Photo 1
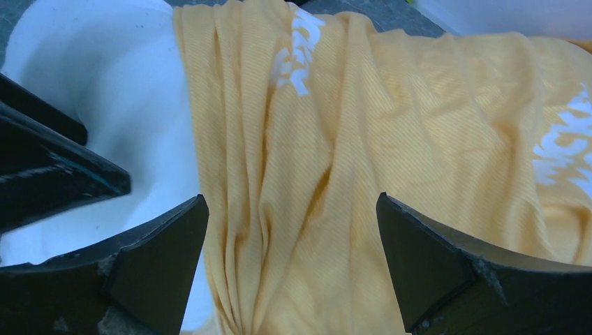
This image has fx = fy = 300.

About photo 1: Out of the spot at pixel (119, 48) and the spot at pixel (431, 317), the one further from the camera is the spot at pixel (119, 48).
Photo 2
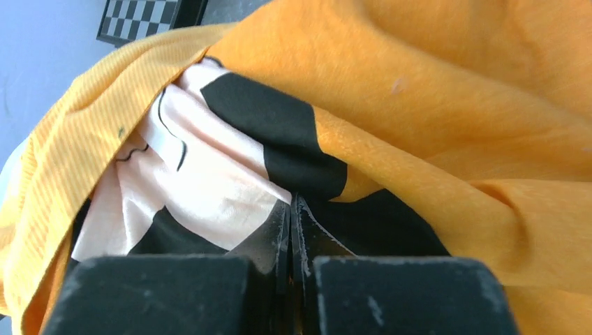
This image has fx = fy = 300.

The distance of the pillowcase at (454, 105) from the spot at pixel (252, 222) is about 11.5 centimeters.
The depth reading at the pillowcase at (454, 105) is 15.0 centimeters.
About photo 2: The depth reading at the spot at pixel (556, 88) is 19.5 centimeters.
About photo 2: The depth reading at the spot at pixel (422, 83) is 14.8 centimeters.
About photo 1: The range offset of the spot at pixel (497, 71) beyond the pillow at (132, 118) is 6.7 centimeters.
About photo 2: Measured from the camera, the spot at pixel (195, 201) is 14.9 centimeters away.
